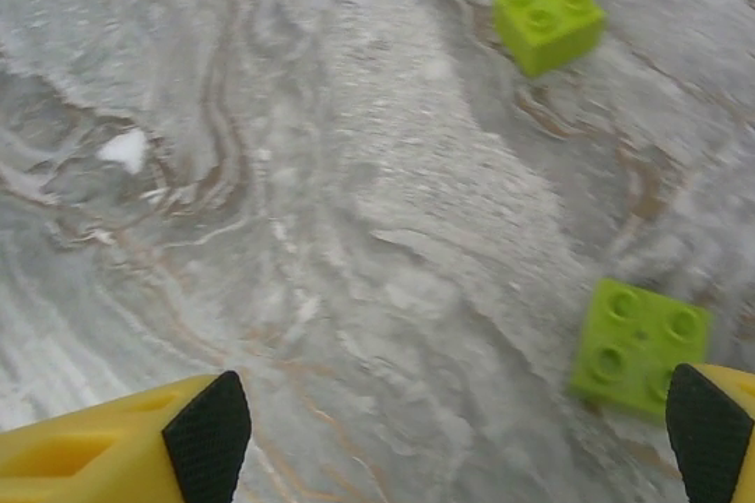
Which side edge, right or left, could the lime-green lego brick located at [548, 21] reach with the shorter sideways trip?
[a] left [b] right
b
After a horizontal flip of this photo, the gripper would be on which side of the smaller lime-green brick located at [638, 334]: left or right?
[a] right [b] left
a
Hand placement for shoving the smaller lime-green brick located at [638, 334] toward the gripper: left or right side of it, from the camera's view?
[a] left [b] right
b
